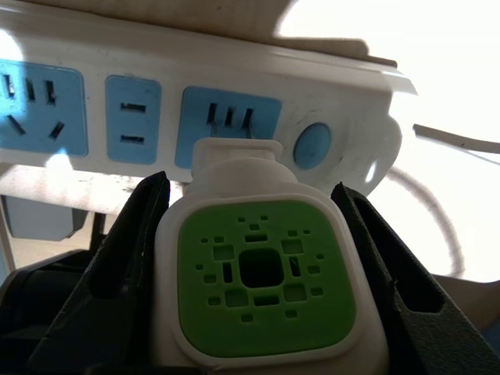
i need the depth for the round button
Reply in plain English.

It's roughly 14.2 centimetres from the lens.

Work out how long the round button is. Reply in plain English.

About 1.9 centimetres.

